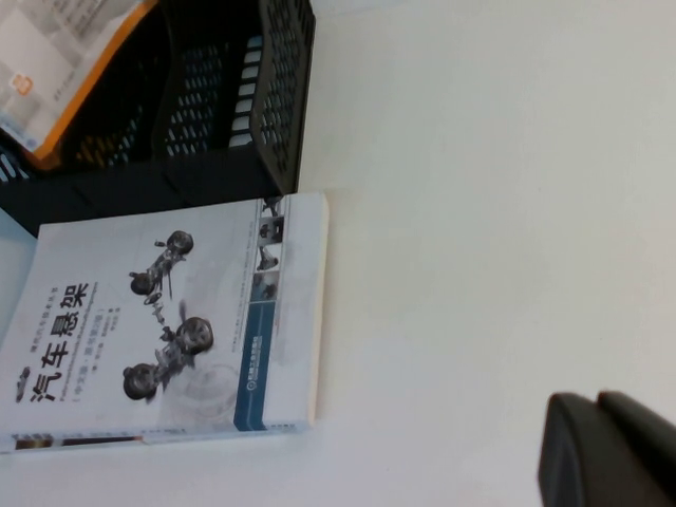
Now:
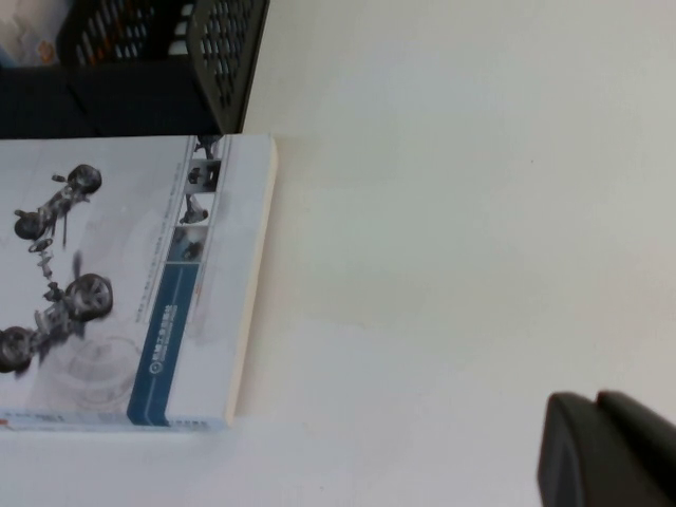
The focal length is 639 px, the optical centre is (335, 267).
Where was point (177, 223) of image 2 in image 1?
[255, 270]
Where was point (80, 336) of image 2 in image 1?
[192, 366]
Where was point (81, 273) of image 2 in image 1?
[187, 317]
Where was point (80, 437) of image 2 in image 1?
[198, 445]
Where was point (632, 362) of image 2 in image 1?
[633, 350]
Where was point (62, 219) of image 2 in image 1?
[167, 276]
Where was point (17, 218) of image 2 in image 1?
[132, 278]
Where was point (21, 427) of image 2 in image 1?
[153, 440]
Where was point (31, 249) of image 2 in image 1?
[145, 302]
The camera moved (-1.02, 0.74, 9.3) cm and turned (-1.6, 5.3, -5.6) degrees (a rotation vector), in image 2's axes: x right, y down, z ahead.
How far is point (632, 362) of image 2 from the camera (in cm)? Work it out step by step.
Same point in image 1: (633, 350)
Lens distortion: small
Without the rotation = (633, 350) rotated by (1.6, -5.3, 5.6) degrees = (555, 354)
Shift in x = 555 - 632 = -77 px
Pixels from centre = 555 - 335 = 220 px
Depth = (focal length * move right - pixels from centre * move ahead) / shift = (639 * (-1.02) - 220 * 9.3) / (-77) = (-651.78 - 2046) / (-77) = -2697.78 / (-77) = 35.0 cm
